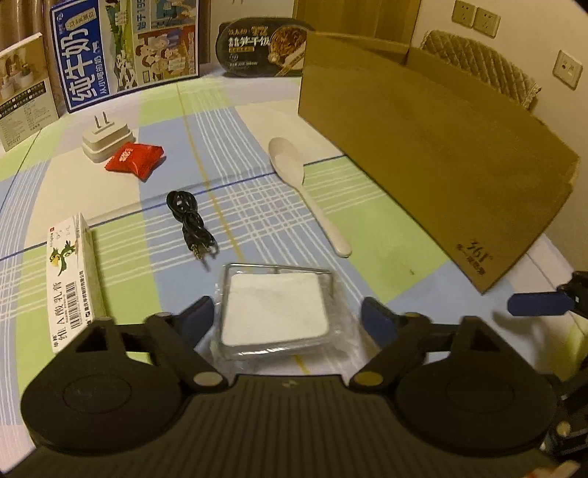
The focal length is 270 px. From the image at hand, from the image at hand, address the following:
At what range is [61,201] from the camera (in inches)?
8.83

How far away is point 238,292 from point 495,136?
0.201 metres

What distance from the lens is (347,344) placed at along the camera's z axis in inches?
6.63

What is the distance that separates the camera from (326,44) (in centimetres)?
26.0

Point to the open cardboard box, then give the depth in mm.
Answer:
(434,162), 206 mm

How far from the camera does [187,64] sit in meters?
0.430

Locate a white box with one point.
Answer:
[24,85]

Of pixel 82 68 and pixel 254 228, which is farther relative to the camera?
pixel 82 68

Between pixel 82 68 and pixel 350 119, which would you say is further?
pixel 82 68

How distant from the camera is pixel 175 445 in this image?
1.46 inches

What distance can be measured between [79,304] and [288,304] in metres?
0.137

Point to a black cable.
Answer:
(189,224)

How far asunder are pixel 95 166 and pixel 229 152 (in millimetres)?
170

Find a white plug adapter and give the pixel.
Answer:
(105, 142)

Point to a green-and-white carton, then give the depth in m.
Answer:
[72,278], 0.148 m

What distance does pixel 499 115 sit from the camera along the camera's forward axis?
10.75 inches

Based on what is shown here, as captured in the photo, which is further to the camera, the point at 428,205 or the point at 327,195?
the point at 327,195

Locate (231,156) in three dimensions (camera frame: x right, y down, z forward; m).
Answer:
(-0.064, -0.087, 0.294)

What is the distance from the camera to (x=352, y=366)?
158 millimetres

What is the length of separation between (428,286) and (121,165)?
0.322 metres

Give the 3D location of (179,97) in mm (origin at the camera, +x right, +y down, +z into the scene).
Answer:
(-185, -229, 396)

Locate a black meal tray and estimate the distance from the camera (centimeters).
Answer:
[265, 46], 44.0 centimeters

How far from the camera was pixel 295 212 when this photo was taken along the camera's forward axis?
247 millimetres
